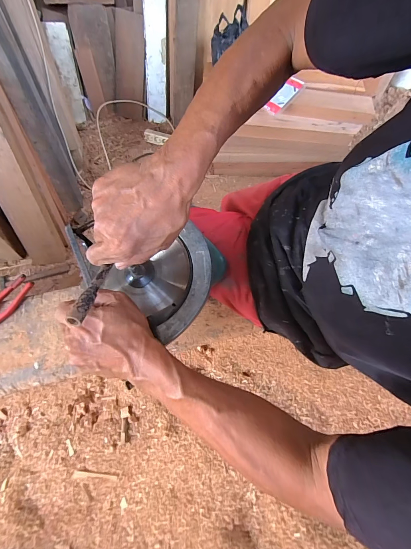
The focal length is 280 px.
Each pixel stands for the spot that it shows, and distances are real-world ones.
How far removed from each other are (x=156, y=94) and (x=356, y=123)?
3.209 ft

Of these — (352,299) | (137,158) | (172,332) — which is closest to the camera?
(352,299)

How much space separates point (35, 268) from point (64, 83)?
0.917 meters

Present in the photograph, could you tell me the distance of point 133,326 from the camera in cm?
34.6

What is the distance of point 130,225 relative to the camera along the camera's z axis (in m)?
0.272

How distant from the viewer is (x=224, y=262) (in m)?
0.504

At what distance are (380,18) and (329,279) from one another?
26.4 cm

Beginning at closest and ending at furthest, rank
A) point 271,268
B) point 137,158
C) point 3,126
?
point 271,268 < point 3,126 < point 137,158

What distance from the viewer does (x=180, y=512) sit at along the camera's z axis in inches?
27.69

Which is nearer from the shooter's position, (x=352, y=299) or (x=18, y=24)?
(x=352, y=299)

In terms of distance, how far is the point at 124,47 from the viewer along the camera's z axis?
1214 millimetres

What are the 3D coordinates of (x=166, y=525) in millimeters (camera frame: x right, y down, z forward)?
(-87, 533, 714)

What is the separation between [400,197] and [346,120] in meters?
1.053

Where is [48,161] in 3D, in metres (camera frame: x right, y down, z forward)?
(-0.638, -0.473, 1.070)

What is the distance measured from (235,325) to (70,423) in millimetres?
551

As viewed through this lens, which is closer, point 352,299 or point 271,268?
point 352,299

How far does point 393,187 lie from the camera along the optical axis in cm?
25.3

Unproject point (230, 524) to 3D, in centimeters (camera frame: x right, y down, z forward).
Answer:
(5.2, 50.3, 67.7)

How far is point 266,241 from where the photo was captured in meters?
0.484

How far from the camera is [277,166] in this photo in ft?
4.298

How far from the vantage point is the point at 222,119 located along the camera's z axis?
271 millimetres

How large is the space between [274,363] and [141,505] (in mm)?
453
